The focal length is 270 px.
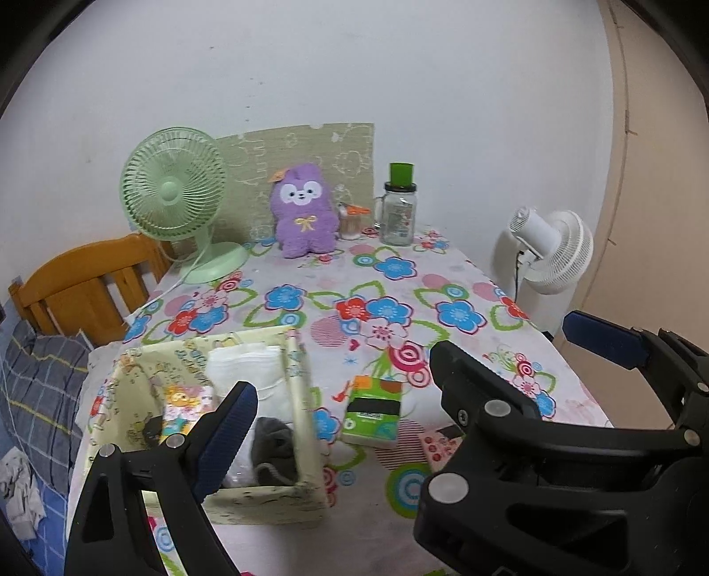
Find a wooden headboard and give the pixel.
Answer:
(89, 284)

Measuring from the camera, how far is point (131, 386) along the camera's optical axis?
0.202 m

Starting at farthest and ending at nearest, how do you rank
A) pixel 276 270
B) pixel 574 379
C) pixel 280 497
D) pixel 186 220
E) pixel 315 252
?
pixel 315 252 → pixel 276 270 → pixel 186 220 → pixel 574 379 → pixel 280 497

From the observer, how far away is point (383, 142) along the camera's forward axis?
59.2 centimetres

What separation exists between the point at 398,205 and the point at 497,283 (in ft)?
1.994

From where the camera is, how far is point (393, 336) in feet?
1.203

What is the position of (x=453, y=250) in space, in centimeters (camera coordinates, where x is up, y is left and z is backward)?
(14.0, -22.4, -60.1)

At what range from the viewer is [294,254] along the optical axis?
56.7 cm

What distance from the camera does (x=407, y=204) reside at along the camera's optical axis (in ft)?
1.831

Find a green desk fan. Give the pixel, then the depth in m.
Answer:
[175,191], 0.352 m

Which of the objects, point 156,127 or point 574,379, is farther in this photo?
point 156,127

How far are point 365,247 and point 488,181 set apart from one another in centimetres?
46.9

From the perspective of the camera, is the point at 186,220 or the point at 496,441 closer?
the point at 496,441

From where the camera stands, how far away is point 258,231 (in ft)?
2.175

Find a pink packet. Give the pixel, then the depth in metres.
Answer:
[439,445], 0.235 metres

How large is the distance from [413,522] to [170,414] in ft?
0.776

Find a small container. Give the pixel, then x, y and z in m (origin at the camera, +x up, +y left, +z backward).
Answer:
(350, 222), at (0.205, 0.015, -0.617)

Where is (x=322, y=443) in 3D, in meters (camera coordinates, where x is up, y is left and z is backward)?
(-0.134, 0.035, -0.249)

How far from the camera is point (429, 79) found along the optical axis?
497mm

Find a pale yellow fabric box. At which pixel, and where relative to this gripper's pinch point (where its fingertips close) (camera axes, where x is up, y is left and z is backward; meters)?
(306, 417), offset (-0.039, 0.034, -0.044)

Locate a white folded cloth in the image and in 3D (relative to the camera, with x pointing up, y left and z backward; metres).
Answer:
[248,368], at (-0.051, 0.094, -0.221)

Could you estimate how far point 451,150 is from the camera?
0.630 meters

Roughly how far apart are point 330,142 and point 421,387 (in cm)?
58.1
